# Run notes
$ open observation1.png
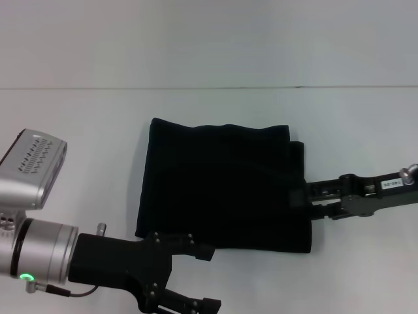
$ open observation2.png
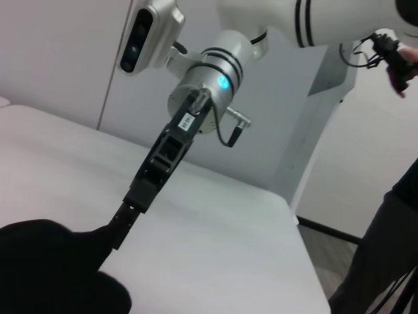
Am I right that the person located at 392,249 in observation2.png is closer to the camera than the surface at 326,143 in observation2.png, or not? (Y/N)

Y.

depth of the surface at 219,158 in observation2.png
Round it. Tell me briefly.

86 cm or so.

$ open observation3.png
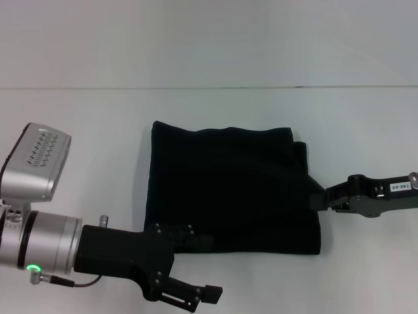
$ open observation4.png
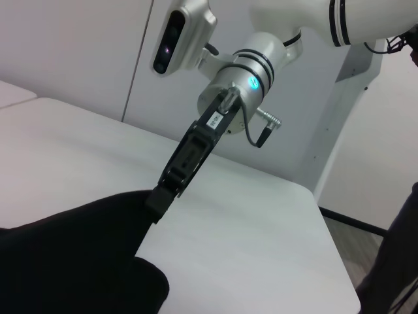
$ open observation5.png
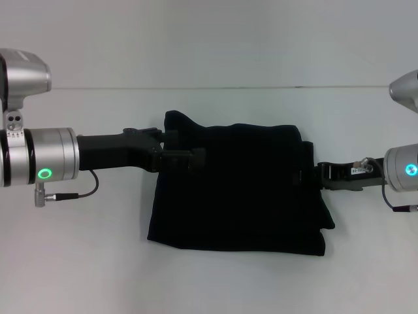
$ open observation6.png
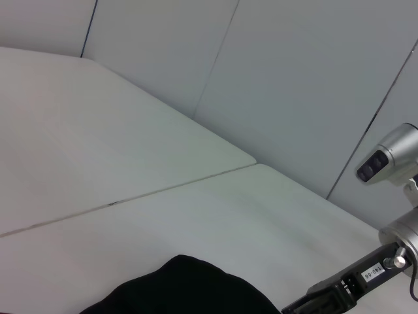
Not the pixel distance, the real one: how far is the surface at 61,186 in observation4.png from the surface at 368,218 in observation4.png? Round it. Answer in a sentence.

I get 258 cm.

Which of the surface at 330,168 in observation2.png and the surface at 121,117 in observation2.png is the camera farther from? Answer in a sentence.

I think the surface at 330,168 in observation2.png.

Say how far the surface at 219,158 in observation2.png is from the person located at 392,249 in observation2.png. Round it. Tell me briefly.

54 cm

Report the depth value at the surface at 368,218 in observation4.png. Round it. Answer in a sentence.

Its depth is about 271 cm.

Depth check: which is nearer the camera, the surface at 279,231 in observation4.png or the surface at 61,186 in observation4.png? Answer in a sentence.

The surface at 61,186 in observation4.png is in front.

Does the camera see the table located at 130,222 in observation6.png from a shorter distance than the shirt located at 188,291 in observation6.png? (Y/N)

N.

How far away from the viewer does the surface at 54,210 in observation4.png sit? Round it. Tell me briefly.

About 44 cm from the camera.

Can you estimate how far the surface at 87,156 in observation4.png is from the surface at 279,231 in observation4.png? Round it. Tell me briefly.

Somewhere around 31 cm.

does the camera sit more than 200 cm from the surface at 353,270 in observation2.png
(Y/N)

N.

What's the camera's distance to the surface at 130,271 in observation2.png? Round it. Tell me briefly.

Close to 41 cm.

